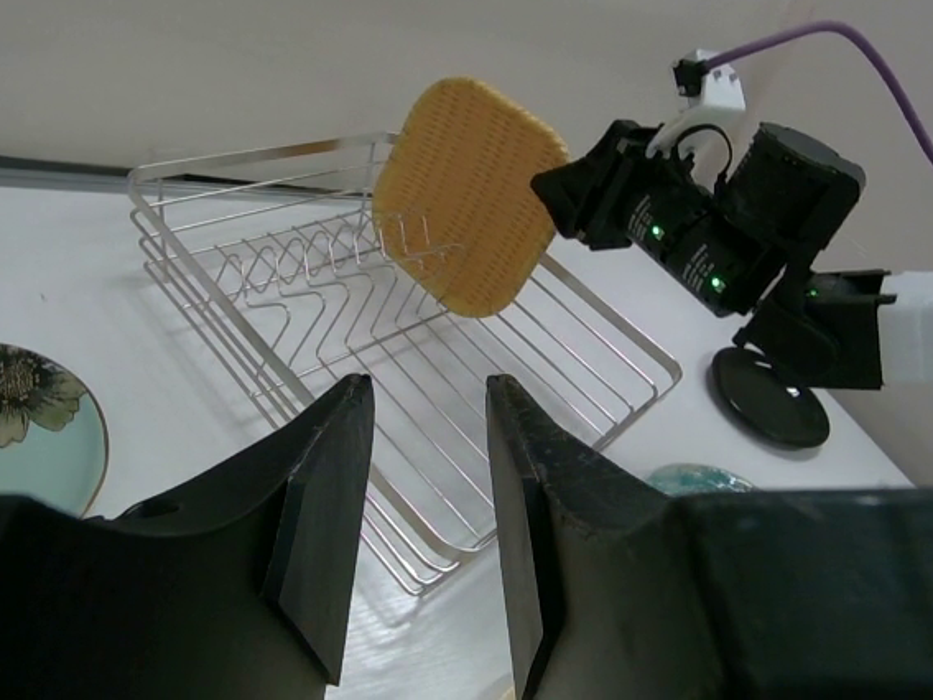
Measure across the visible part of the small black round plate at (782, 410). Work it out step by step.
Physical size ≈ 15.2 cm
Opposite edges: (713, 361), (824, 441)
Size in the image = sqrt((824 - 713)^2 + (441 - 361)^2) = 137 px
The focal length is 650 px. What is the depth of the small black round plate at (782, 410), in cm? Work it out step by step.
Depth = focal length * physical size / size in the image = 650 * 15.2 / 137 = 72.1 cm
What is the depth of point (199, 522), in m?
0.066
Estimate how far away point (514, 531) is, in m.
0.093
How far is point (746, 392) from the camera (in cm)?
75.6
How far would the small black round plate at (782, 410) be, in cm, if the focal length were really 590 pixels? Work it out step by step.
Depth = focal length * physical size / size in the image = 590 * 15.2 / 137 = 65.5 cm
